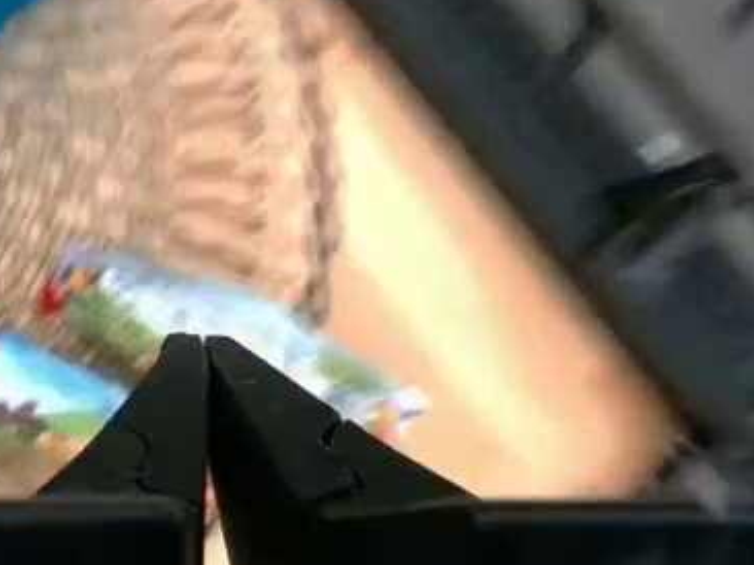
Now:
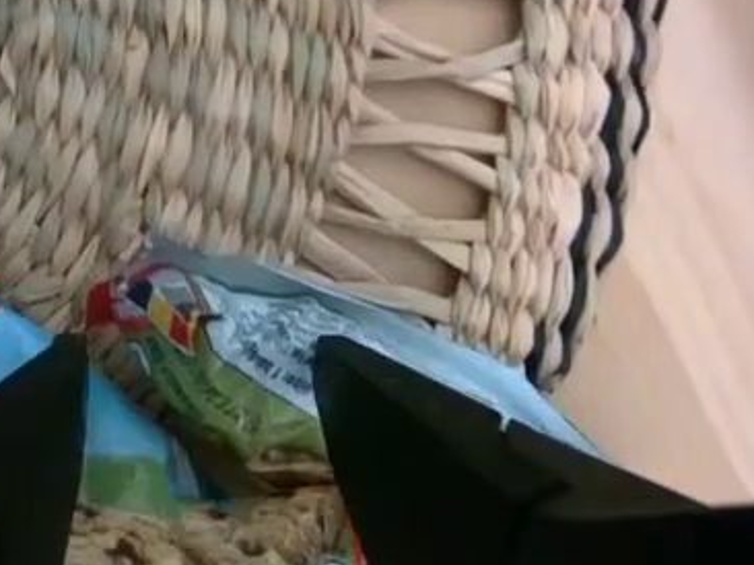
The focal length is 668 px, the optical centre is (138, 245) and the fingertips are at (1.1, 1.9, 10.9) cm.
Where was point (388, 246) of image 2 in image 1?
[210, 255]
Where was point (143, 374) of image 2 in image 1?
[74, 323]
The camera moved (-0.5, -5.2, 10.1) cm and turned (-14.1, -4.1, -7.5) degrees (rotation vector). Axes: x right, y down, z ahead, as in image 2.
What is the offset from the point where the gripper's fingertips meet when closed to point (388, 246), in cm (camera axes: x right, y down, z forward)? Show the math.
In image 1: (210, 255)
Lens distortion: small
Corrected for the turn = (210, 255) rotated by (14.1, 4.1, 7.5) degrees = (270, 100)
Shift in y = 100 - 246 = -146 px
Pixels from centre = 100 - 245 = -145 px
Depth = (focal length * move down - pixels from centre * move ahead) / shift = (668 * (-5.2) - (-145) * 10.1) / (-146) = (-3473.6 - (-1464.5)) / (-146) = -2009.1 / (-146) = 13.8 cm
Right of the camera = (x - centre x) * depth / focal length = (388 - 138) * 13.8 / 668 = 5.2 cm
Down from the camera = (y - centre y) * depth / focal length = (246 - 245) * 13.8 / 668 = 0.0 cm
Offset = (right, down, depth) - fingertips = (5.2, 0.0, 13.8) - (1.1, 1.9, 10.9) = (4.1, -1.9, 2.9) cm
Between the fingers? no
